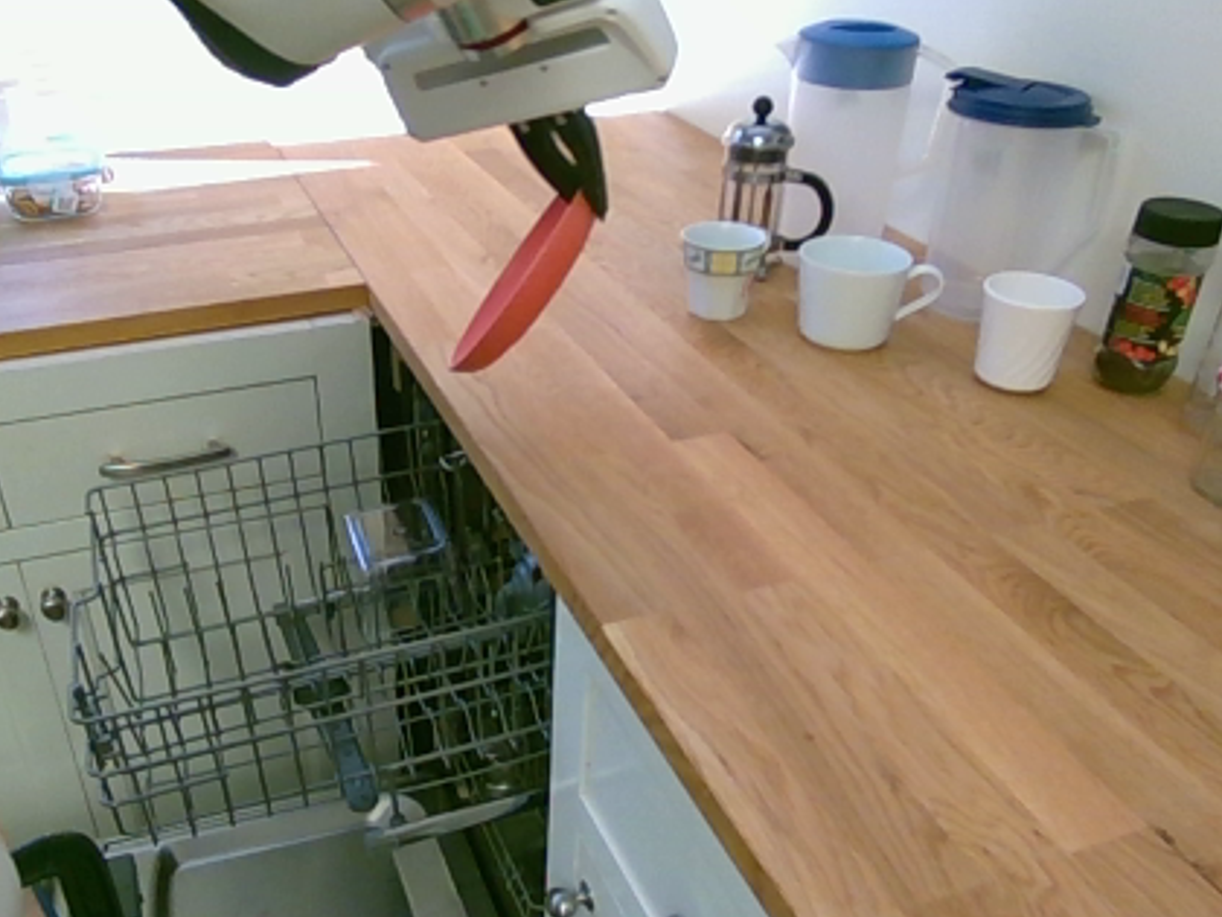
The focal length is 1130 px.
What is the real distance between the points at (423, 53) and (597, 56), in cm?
11.8
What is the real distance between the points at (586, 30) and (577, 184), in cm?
12.6
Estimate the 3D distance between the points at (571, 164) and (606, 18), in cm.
12.5
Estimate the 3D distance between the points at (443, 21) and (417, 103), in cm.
9.4
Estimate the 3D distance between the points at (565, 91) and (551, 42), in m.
0.034
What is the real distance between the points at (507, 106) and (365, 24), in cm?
17.8
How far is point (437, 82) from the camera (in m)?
0.754
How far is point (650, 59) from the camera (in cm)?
68.6
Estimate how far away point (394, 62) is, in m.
0.747
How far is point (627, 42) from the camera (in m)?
0.681
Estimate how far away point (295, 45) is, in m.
0.595
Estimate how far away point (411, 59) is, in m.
0.741
